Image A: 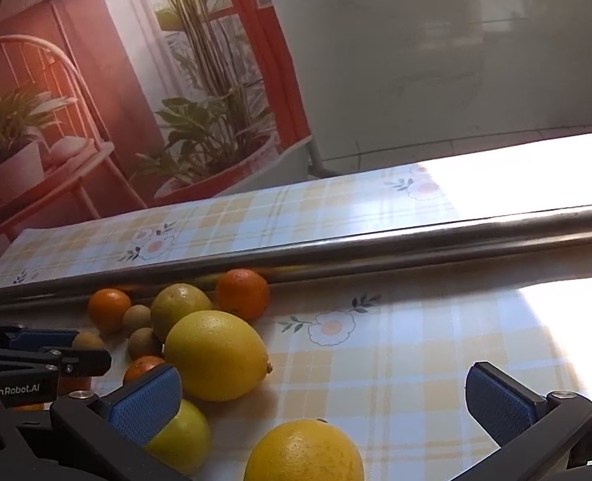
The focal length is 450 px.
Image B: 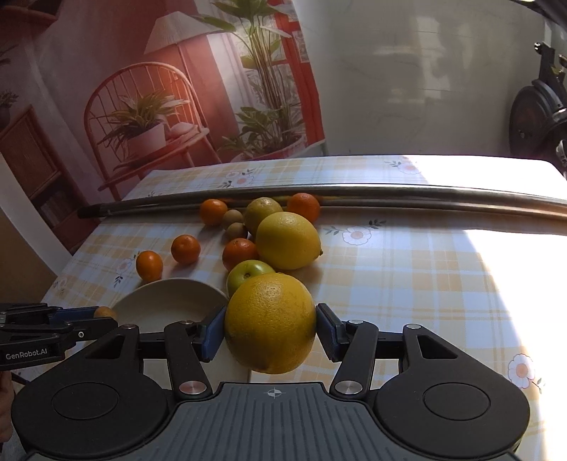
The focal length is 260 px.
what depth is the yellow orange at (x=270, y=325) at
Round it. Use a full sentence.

The yellow orange at (x=270, y=325) lies at roughly 0.11 m from the camera.

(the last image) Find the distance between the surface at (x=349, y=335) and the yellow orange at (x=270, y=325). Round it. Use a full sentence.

A straight line from the surface at (x=349, y=335) to the yellow orange at (x=270, y=325) would be 0.04 m long.

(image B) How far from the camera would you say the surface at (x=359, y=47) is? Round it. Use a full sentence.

In camera coordinates, the surface at (x=359, y=47) has a depth of 0.90 m.

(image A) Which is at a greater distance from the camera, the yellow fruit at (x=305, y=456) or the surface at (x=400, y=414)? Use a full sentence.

Between the surface at (x=400, y=414) and the yellow fruit at (x=305, y=456), the one that lies farther from the camera is the surface at (x=400, y=414).

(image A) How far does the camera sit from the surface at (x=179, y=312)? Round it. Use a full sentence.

The z-distance from the camera to the surface at (x=179, y=312) is 0.29 m.

